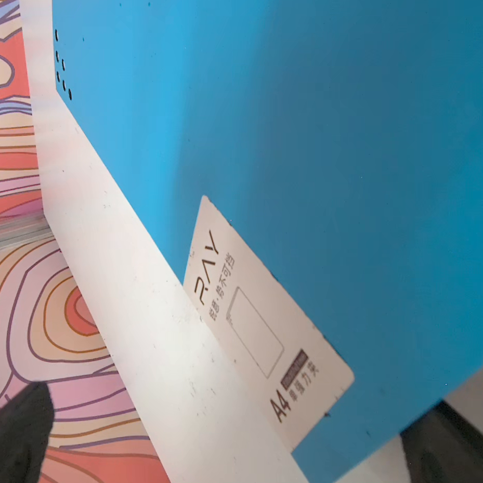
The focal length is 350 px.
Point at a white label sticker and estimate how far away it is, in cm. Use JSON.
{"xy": [296, 375], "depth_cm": 11.4}
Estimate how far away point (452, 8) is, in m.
0.063
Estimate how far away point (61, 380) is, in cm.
49.0
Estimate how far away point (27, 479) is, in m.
0.085
